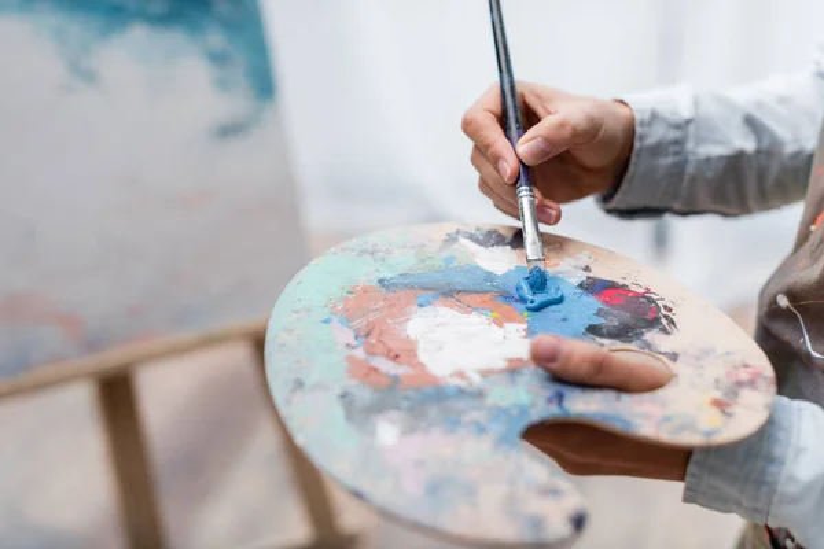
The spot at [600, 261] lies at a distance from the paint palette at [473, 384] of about 8 inches.
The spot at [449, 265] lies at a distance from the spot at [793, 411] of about 11 inches.
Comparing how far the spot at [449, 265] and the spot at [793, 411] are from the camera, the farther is the spot at [449, 265].
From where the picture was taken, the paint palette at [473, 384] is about 28 inches away.
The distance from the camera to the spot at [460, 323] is 30 inches.
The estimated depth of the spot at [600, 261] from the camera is 34 inches.
